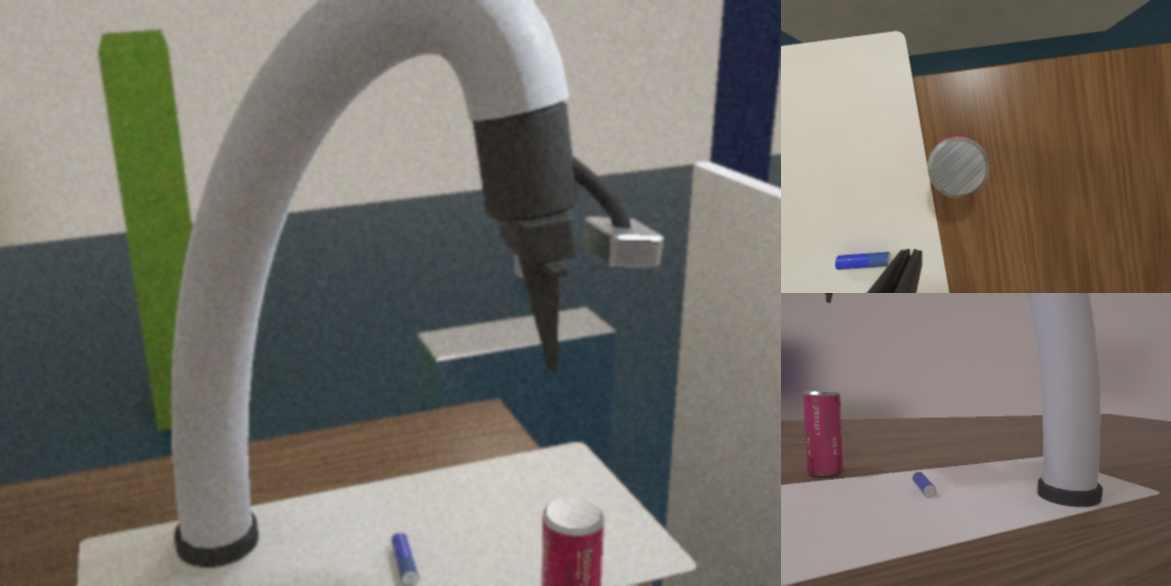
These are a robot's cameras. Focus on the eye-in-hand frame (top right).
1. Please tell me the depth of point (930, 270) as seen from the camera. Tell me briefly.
Somewhere near 0.368 m.
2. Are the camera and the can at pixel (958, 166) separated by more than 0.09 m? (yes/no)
Yes.
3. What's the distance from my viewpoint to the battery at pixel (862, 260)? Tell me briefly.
I'd estimate 0.345 m.
